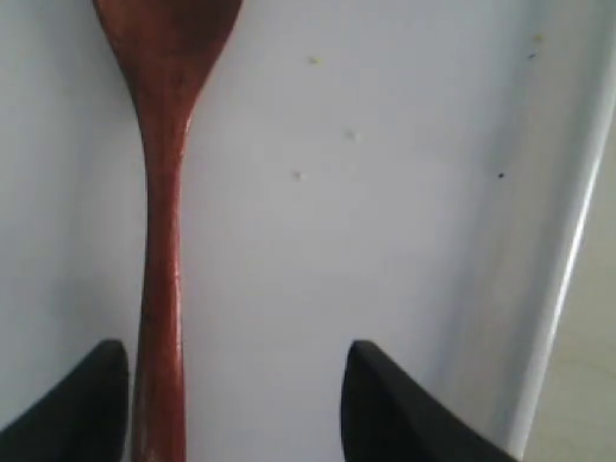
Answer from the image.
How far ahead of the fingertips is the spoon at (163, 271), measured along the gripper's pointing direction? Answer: roughly 1.5 in
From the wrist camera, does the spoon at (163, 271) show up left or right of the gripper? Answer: left
